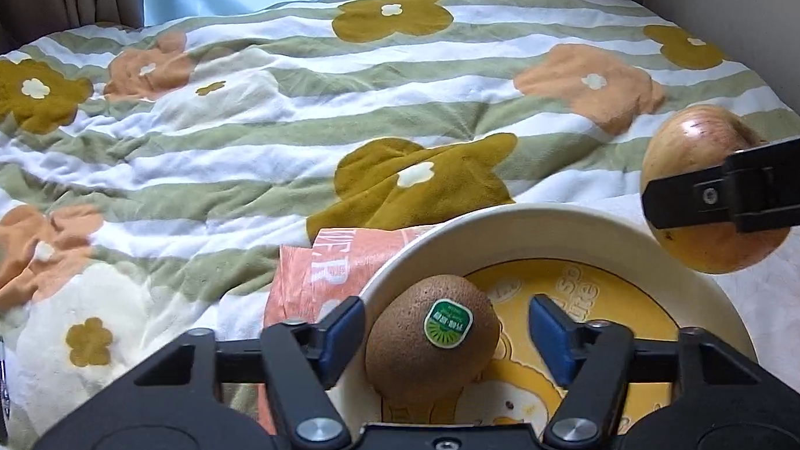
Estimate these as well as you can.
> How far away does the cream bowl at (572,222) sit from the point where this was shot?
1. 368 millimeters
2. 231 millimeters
2
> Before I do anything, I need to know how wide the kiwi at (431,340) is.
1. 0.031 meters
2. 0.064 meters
2
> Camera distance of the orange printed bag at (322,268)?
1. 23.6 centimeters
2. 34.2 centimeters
1
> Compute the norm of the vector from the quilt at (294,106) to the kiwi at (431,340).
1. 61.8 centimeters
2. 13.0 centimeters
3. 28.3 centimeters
1
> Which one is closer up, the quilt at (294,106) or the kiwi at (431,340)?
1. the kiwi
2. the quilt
1
